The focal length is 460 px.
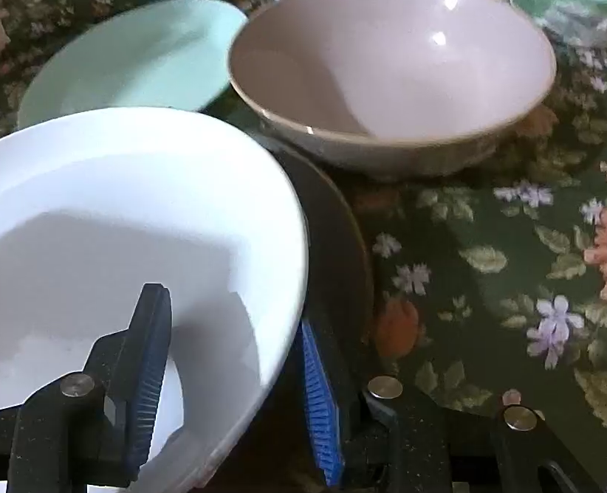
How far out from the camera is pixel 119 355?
86mm

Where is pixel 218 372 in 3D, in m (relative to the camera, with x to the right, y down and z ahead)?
(-0.021, 0.033, 0.112)

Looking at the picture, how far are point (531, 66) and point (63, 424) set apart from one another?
21.6cm

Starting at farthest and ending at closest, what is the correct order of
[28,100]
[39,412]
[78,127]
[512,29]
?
1. [28,100]
2. [512,29]
3. [78,127]
4. [39,412]

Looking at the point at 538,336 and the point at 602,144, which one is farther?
the point at 602,144

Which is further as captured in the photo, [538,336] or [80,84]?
[80,84]

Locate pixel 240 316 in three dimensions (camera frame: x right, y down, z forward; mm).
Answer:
(-16, 19, 119)

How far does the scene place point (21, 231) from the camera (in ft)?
0.524

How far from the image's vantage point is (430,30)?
0.771 feet

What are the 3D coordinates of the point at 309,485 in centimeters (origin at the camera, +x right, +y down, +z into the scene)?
(0.5, 8.1, 14.0)

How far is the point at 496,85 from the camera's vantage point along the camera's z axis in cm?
20.6

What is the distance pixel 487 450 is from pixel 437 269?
4.30 inches

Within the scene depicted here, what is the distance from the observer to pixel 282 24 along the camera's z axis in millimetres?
230

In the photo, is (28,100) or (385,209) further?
(28,100)

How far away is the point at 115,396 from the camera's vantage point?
7.4 centimetres

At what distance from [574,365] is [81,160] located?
21.1 cm

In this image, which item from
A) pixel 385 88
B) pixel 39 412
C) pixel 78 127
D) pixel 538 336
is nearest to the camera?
pixel 39 412

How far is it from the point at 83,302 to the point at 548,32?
317 millimetres

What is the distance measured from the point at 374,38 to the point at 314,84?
4.9 cm

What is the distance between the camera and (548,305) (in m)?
0.156

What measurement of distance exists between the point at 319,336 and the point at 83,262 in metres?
0.096

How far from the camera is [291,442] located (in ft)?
0.492

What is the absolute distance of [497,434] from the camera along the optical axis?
73 mm
